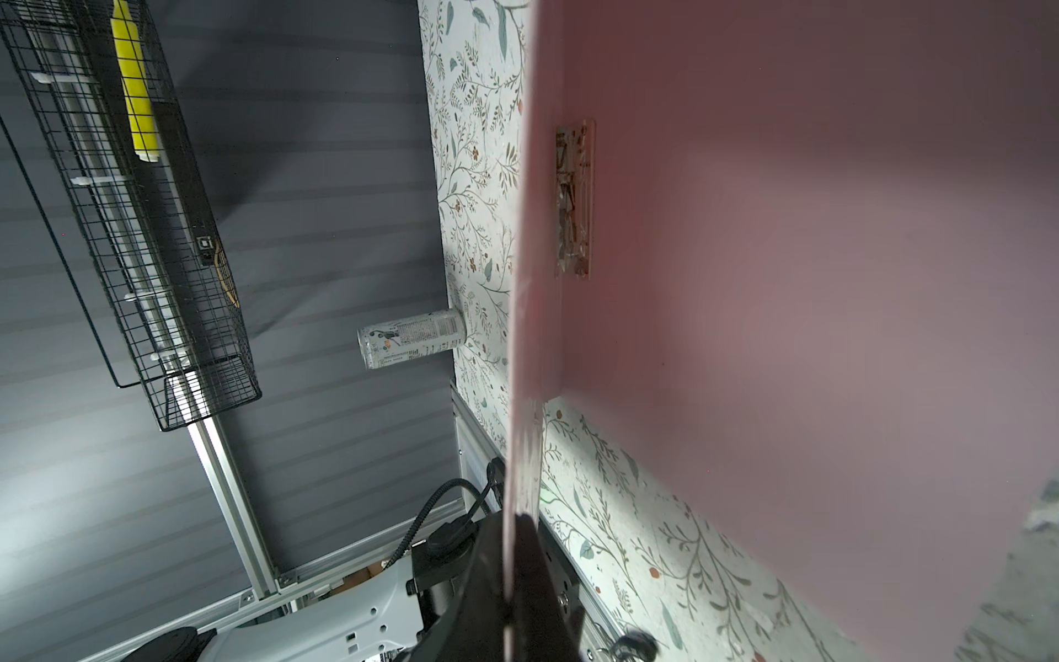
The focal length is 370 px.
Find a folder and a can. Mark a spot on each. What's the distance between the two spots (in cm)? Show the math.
Folder: at (803, 287), depth ~ 14.4 cm
Can: at (410, 338), depth ~ 51.4 cm
Difference across the image ~ 25.6 cm
Depth difference = 51.4 - 14.4 = 37.0 cm
Straight-line distance = sqrt(difference across the image**2 + depth difference**2) = sqrt(25.6**2 + 37.0**2) = 45.0 cm
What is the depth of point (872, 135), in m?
0.117
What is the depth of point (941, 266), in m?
0.110
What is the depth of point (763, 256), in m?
0.155
